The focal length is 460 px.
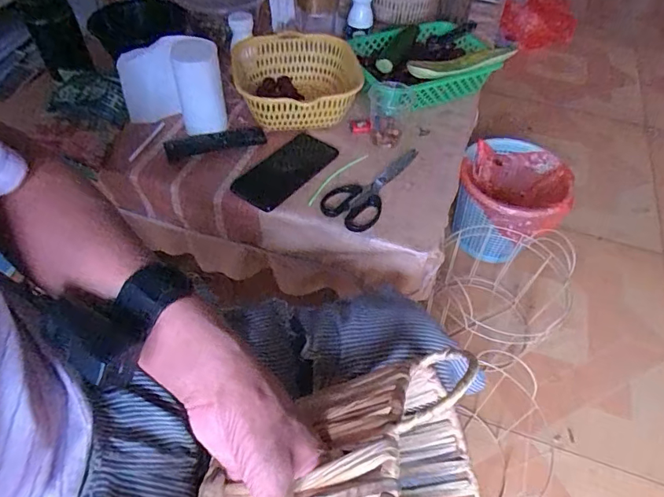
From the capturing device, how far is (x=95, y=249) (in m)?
0.329

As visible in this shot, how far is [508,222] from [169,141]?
26.56 inches

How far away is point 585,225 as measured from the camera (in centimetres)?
119.5

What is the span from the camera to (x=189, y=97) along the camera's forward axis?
0.682m

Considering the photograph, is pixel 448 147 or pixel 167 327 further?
pixel 448 147

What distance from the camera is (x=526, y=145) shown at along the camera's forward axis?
3.520ft

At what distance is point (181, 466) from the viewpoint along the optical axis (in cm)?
38.3

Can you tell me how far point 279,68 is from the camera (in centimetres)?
79.6

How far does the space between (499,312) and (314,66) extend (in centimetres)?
66.7

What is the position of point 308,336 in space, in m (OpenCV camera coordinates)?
(-0.022, 0.085, 0.446)

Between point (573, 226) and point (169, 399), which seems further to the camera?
point (573, 226)

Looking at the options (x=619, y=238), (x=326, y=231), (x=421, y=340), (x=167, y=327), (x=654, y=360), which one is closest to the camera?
(x=167, y=327)

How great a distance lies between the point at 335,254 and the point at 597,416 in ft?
2.145

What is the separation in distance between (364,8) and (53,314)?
0.765 metres

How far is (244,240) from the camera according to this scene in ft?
2.250

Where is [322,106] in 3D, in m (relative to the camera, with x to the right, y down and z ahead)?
(-0.014, -0.209, 0.680)

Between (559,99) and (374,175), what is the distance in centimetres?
121.7

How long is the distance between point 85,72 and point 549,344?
39.22 inches

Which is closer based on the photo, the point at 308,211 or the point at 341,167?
the point at 308,211

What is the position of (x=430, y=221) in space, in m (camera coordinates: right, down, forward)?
(0.134, -0.037, 0.628)

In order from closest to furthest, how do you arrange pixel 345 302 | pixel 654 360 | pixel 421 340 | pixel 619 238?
pixel 421 340, pixel 345 302, pixel 654 360, pixel 619 238

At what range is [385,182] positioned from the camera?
660 millimetres

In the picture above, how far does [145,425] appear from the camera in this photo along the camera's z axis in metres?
0.378
